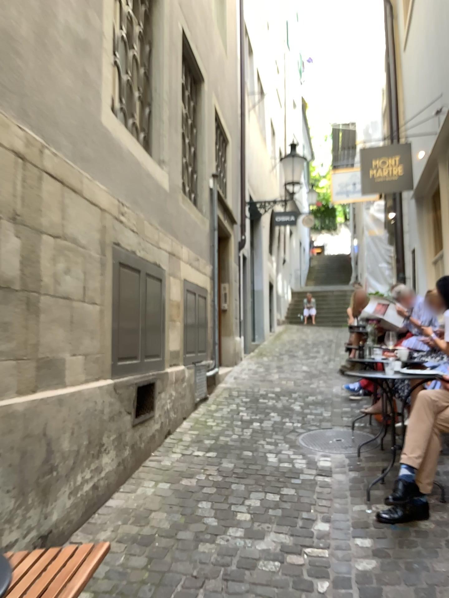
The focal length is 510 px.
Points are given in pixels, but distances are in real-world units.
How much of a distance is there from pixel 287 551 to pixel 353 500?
2.41 feet

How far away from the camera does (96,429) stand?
2918 millimetres

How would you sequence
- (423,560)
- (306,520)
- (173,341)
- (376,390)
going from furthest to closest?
(173,341)
(376,390)
(306,520)
(423,560)

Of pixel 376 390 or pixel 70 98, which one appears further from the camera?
pixel 376 390

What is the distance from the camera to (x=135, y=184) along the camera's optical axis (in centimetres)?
381

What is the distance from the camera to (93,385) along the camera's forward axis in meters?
2.92

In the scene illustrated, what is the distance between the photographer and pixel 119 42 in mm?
3920

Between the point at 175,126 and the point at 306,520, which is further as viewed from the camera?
the point at 175,126

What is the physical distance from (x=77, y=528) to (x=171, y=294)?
232 centimetres

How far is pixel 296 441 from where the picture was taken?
13.9 feet

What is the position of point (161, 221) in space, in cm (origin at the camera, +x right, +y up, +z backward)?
(-56, 66, -442)

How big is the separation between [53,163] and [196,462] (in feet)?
7.61

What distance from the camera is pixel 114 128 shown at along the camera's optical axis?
347cm

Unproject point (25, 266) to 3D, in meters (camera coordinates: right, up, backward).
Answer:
(-0.90, 0.14, -2.29)

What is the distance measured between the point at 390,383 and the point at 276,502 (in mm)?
1465

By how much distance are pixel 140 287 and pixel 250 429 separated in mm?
1748

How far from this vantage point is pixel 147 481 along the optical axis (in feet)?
11.0

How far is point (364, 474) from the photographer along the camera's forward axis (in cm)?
344

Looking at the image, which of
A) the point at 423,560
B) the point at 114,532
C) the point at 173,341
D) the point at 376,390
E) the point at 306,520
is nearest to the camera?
the point at 423,560

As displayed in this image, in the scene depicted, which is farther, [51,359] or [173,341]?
[173,341]

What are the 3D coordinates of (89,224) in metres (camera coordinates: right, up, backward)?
(-0.80, 0.43, -2.96)

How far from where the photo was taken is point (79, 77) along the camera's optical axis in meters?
2.88

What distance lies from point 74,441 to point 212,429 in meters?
2.11
